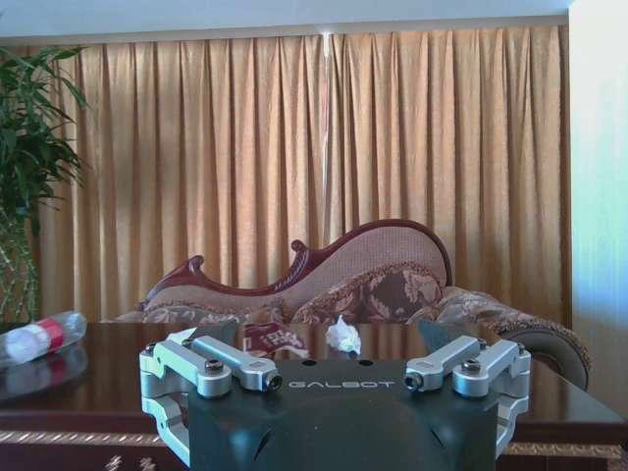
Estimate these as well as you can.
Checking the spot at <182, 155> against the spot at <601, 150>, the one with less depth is the spot at <601, 150>.
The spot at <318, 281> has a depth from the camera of 2.04 metres.
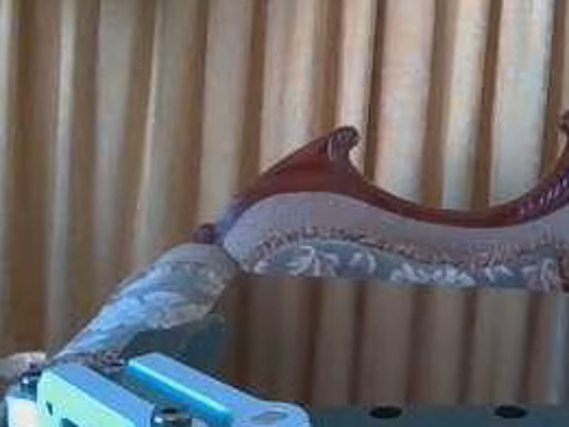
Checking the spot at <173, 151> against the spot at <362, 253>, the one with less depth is the spot at <362, 253>.
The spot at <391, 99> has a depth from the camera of 2.58 metres.
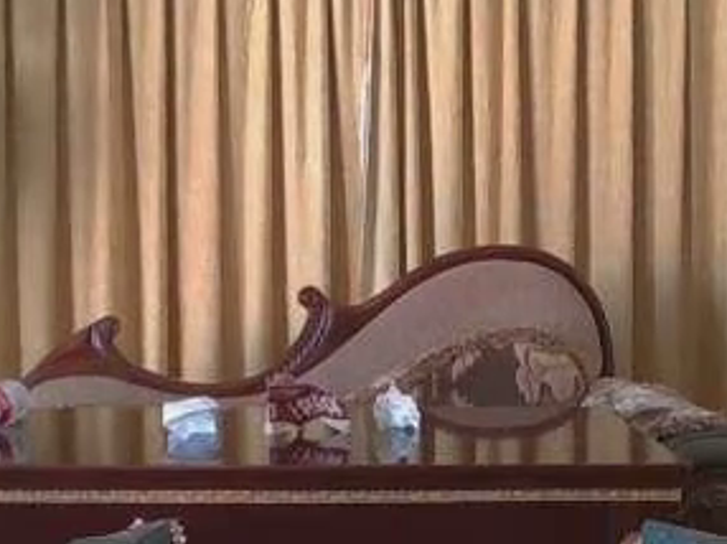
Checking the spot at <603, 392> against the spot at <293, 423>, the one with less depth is the spot at <293, 423>.
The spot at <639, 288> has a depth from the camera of 3.27 metres.
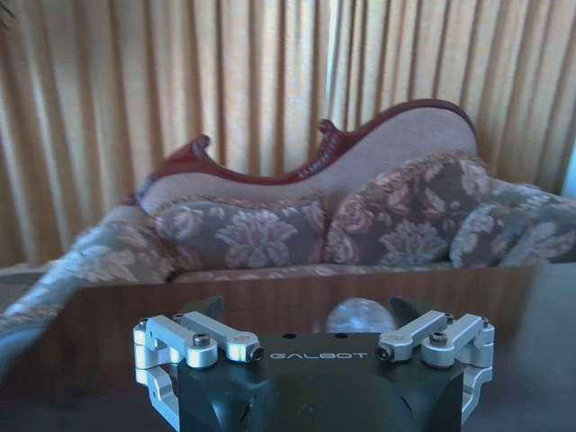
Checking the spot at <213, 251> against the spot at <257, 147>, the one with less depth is the spot at <213, 251>.
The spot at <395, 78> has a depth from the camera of 2.18 metres.
